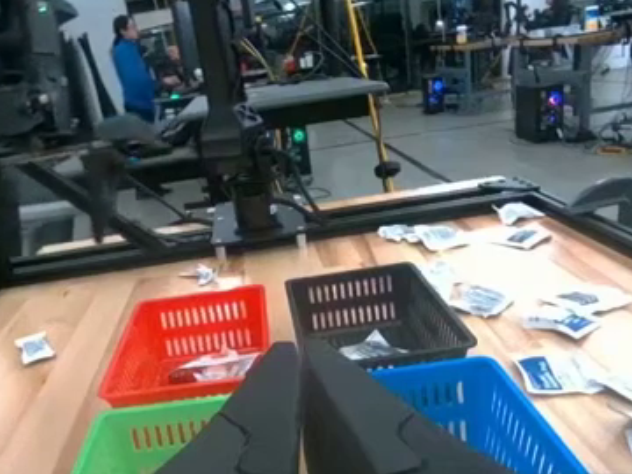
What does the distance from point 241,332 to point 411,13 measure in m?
3.970

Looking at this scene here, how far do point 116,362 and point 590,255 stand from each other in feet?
1.612

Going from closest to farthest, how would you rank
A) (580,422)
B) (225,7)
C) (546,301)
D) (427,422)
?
(427,422) < (580,422) < (546,301) < (225,7)

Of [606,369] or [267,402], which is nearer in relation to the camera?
[267,402]

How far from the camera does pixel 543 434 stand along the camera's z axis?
0.938 ft

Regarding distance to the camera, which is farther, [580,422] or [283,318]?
[283,318]

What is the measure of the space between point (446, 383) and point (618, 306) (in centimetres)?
24.6

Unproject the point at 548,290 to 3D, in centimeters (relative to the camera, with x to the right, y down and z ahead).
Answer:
(21.4, 5.1, 55.5)

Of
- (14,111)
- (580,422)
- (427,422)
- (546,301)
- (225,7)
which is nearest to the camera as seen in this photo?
(427,422)

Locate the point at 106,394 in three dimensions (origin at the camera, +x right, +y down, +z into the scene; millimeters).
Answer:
(-134, 100, 346)

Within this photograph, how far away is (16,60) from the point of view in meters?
0.435

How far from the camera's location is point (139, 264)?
29.58 inches

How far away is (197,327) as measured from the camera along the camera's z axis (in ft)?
1.597

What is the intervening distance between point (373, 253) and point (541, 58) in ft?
11.503

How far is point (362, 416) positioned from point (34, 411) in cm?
45.1

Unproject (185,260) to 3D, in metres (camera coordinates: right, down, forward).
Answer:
(-0.177, 0.032, 0.752)

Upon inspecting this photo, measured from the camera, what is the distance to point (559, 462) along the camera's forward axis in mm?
272

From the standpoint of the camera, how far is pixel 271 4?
2.899 meters

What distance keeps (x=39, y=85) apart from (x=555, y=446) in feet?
1.385

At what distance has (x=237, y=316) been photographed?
0.484 metres

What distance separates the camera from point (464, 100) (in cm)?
430.3

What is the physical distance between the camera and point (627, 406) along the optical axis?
1.257ft

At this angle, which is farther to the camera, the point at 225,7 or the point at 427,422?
the point at 225,7
